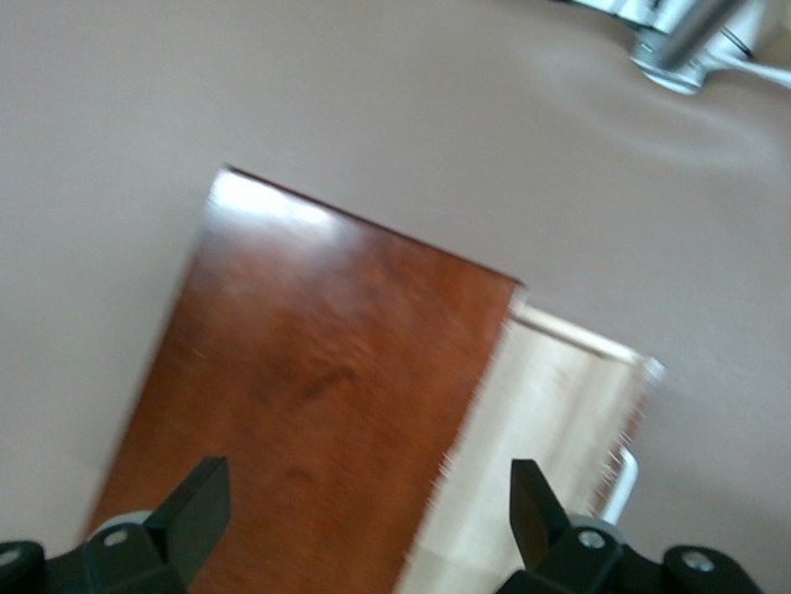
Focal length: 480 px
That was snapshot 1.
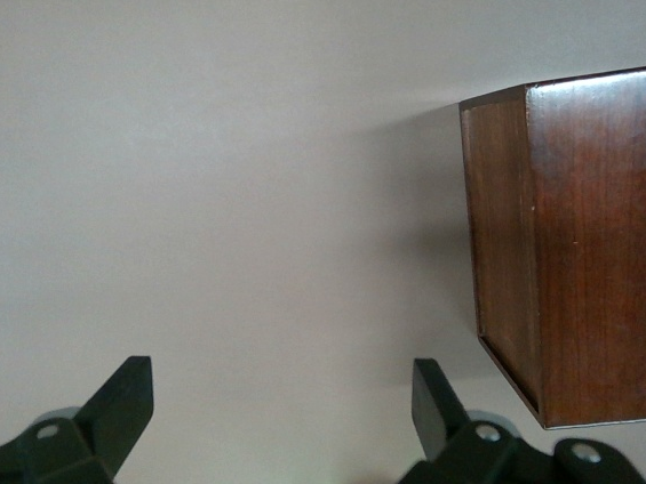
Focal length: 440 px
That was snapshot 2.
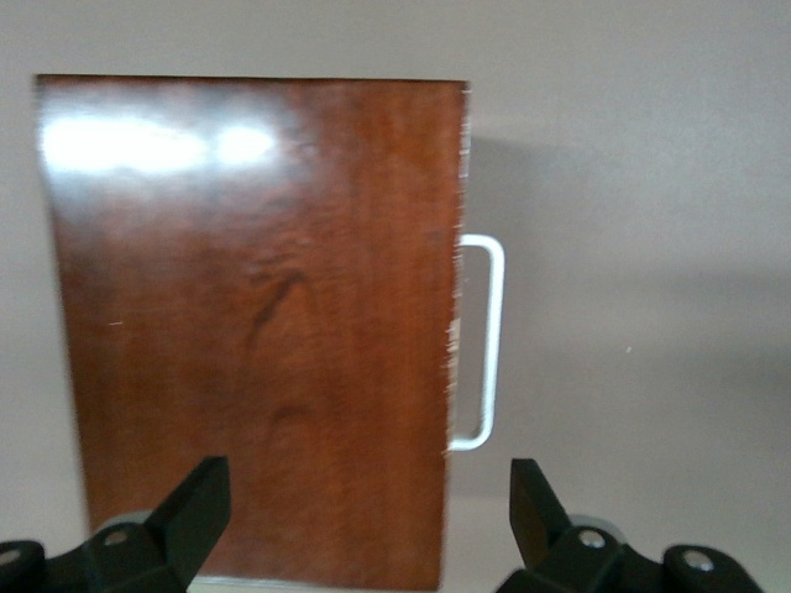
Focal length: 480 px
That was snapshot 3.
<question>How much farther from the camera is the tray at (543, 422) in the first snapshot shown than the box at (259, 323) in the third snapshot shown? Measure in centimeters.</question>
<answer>16.1 cm</answer>
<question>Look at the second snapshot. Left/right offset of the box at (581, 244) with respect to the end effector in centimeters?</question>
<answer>26.4 cm right</answer>
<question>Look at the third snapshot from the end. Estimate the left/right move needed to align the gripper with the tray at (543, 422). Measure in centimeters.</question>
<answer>14.9 cm right</answer>
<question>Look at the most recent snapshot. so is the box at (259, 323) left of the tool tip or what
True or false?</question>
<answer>true</answer>
